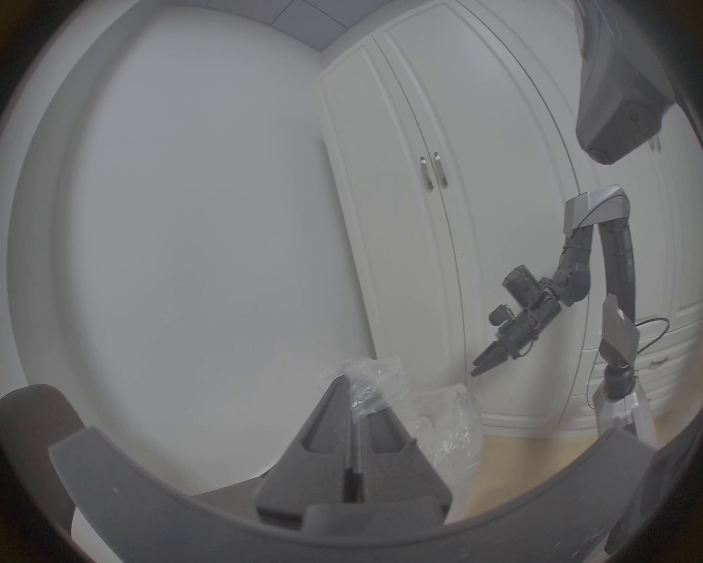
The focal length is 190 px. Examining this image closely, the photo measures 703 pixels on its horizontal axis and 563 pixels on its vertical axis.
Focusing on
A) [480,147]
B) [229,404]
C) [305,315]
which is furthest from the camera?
[305,315]

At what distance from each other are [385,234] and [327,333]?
544 mm

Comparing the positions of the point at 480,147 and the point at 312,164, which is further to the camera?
the point at 312,164

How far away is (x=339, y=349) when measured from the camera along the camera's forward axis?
0.957 m

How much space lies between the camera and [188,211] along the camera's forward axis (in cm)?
49.2

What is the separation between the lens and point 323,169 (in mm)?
991

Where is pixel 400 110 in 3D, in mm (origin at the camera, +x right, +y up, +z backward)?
(176, 599, -510)

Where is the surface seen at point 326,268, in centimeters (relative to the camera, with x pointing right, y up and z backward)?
(-12.2, 6.7, -94.5)

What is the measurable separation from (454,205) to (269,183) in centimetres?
73.8

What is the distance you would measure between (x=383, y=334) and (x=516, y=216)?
62.6 centimetres

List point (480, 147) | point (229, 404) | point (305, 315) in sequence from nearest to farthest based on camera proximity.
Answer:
point (480, 147) < point (229, 404) < point (305, 315)

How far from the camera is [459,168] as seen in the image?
1.529 feet

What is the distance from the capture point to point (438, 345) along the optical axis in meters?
0.621

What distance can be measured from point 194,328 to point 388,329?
69.9 centimetres

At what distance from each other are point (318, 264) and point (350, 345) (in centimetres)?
47.9

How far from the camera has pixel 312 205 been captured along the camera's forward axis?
2.997 ft

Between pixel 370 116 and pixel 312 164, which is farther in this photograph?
pixel 312 164

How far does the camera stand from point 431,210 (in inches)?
21.69

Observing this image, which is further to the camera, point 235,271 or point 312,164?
point 312,164

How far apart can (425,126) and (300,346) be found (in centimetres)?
95.8

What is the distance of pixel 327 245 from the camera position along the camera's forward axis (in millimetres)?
969

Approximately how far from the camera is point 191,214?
0.501 m

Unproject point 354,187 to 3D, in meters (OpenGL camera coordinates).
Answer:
(0.017, 0.372, -0.698)
